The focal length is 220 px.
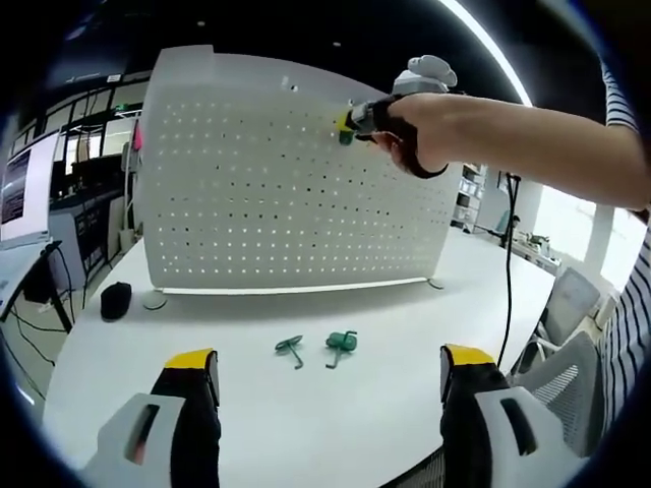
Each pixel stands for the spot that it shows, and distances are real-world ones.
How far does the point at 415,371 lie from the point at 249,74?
314.7 centimetres

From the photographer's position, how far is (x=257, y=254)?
0.372 meters

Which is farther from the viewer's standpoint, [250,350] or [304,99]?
[304,99]

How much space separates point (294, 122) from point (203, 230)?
9.14 inches

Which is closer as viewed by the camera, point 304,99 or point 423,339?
point 304,99

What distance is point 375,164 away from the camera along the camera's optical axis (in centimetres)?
38.7

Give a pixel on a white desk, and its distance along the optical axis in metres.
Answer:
(254, 408), 0.184 metres

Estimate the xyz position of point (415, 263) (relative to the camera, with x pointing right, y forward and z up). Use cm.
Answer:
(23.5, 54.3, -3.5)

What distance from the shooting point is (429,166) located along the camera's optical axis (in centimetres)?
18.6

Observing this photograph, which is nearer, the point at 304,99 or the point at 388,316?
the point at 304,99

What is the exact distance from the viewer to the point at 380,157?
384mm

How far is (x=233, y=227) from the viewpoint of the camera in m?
0.336

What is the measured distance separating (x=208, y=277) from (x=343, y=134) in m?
0.352

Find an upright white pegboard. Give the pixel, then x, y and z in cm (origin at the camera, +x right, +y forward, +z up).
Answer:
(285,194), at (-7.1, 34.9, 9.4)

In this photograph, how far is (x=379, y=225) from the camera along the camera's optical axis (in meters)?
0.447

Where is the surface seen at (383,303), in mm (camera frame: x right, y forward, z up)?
(121, 444, -114)

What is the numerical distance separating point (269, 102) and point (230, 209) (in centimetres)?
18.8

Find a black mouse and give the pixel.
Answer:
[116, 299]

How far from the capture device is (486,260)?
0.949 metres

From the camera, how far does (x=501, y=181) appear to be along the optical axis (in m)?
1.426
